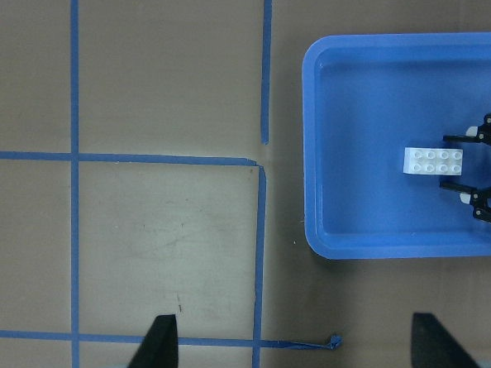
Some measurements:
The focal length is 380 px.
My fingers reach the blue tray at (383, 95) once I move 5.2 inches to the right, 5.0 inches up and 13.4 inches forward.
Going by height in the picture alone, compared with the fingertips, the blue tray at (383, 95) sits higher.
